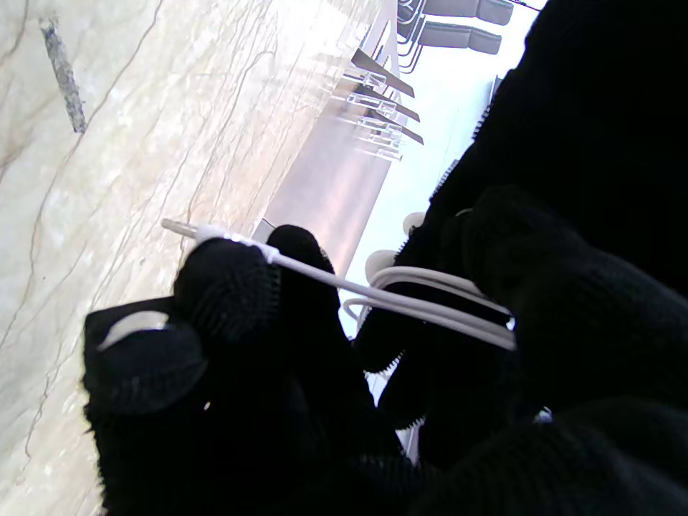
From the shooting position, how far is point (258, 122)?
1.268ft

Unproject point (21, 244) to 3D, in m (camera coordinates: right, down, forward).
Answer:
(-0.144, -0.006, 0.177)

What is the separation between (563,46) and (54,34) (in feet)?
0.598

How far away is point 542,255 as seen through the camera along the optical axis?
0.235ft

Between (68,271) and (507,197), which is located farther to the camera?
(68,271)

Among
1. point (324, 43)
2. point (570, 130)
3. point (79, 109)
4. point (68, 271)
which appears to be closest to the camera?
point (570, 130)

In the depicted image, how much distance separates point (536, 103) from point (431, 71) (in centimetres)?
86.3

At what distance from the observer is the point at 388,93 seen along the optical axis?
2.638ft

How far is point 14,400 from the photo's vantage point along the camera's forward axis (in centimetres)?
20.8

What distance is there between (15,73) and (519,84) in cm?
17.6

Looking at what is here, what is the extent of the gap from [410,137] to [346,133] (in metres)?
0.121

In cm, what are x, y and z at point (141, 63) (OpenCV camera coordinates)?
(-10.6, -10.2, 20.6)

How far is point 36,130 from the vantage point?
0.163 m

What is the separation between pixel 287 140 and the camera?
1.645 feet

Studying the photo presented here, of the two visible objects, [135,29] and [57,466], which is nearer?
[135,29]

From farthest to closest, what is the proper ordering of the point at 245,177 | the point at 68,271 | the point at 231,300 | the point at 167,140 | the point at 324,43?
the point at 324,43 → the point at 245,177 → the point at 167,140 → the point at 68,271 → the point at 231,300

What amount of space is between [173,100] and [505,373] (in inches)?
9.51

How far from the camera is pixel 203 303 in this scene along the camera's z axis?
6.5 cm

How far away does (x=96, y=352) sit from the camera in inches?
2.40

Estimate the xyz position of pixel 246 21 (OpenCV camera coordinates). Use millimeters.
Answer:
(-72, -175, 290)

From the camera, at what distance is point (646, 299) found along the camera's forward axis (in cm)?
5.7

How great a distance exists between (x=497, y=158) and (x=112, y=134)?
19.2cm

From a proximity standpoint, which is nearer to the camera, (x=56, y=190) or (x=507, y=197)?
(x=507, y=197)
